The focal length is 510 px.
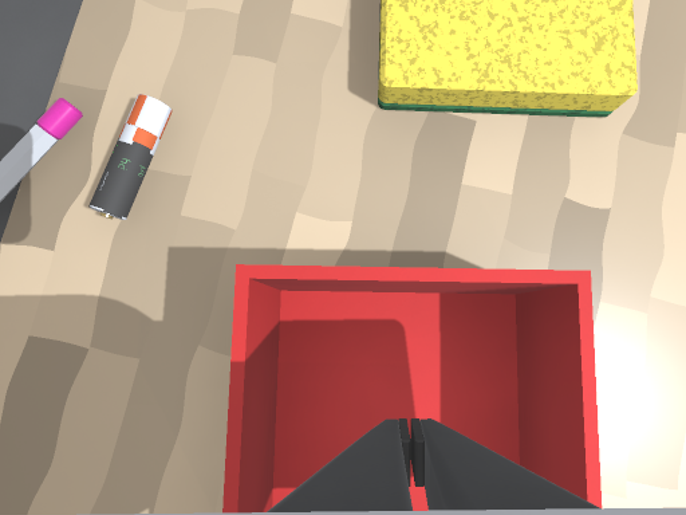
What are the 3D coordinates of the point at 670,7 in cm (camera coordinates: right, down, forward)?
(15.0, -11.5, 22.2)

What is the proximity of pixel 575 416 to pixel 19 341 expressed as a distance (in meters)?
0.208

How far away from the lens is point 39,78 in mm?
228

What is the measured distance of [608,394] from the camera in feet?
0.666

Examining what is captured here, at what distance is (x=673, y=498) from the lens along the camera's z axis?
197 mm

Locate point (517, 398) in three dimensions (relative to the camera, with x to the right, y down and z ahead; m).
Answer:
(0.070, 0.056, 0.201)

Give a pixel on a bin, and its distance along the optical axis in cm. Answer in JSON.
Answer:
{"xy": [407, 368], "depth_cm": 20.4}

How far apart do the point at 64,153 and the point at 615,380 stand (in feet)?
0.813

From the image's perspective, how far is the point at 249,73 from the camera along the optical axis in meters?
0.224

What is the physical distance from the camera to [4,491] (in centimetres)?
20.7

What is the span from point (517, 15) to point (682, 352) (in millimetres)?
153

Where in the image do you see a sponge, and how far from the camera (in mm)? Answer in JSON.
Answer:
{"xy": [505, 26], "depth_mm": 197}

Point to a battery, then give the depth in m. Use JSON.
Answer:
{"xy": [130, 157], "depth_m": 0.207}

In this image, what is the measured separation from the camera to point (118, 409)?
0.209 metres

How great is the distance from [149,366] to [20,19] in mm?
163

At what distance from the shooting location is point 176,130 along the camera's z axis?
0.222 m

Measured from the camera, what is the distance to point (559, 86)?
0.193 meters
